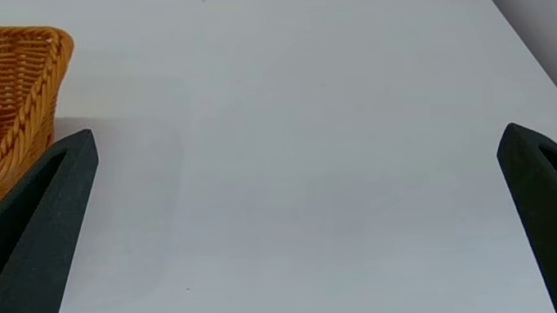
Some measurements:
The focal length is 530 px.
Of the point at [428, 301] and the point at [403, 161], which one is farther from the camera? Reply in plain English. The point at [403, 161], I'd say.
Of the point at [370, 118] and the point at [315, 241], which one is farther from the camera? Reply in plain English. The point at [370, 118], I'd say.
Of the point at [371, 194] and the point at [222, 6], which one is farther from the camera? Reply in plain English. The point at [222, 6], I'd say.
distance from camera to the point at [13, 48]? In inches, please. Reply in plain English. About 16.0 inches.
